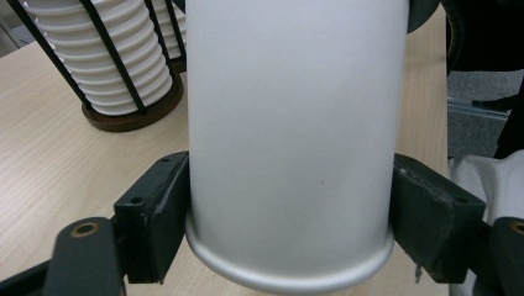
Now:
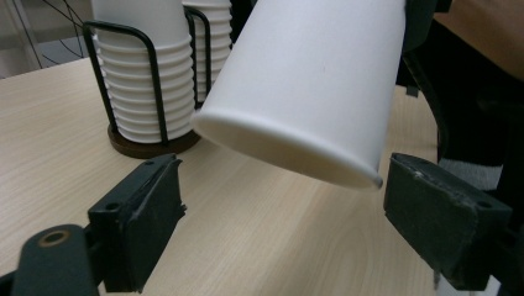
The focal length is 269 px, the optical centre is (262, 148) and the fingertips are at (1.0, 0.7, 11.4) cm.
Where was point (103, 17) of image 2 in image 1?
out of view
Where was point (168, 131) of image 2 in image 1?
[143, 98]
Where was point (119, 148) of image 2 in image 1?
[97, 125]
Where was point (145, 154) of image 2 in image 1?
[125, 126]
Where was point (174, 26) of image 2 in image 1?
out of view
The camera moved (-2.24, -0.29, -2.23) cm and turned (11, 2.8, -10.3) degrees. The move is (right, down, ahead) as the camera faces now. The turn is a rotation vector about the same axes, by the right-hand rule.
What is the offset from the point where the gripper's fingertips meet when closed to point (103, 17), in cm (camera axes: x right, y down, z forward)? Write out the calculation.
In image 1: out of view, so can't triangulate
Estimated depth ≈ 21.1 cm
Right of the camera ≈ -12.6 cm
Down from the camera ≈ -10.4 cm
Offset = (right, down, depth) - fingertips = (-12.6, -10.4, 21.1) - (1.0, 0.7, 11.4) = (-13.6, -11.1, 9.7) cm
Between the fingers? no
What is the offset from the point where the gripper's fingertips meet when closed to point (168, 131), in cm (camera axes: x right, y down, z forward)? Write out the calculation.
In image 1: (143, 98)
Lens distortion: small
Without the rotation = (143, 98) rotated by (-11, -2.8, 10.3) degrees = (136, 128)
Shift in x = 136 - 168 = -32 px
Pixels from centre = 136 - 262 = -126 px
Depth = (focal length · move right - pixels from centre · move ahead) / shift = (269 · (-2.24) - (-126) · (-2.23)) / (-32) = (-602.56 - 280.98) / (-32) = -883.54 / (-32) = 27.6 cm
Right of the camera = (x - centre x) · depth / focal length = (168 - 262) · 27.6 / 269 = -9.6 cm
Down from the camera = (y - centre y) · depth / focal length = (131 - 148) · 27.6 / 269 = -1.7 cm
Offset = (right, down, depth) - fingertips = (-9.6, -1.7, 27.6) - (1.0, 0.7, 11.4) = (-10.6, -2.4, 16.2) cm
Between the fingers? no
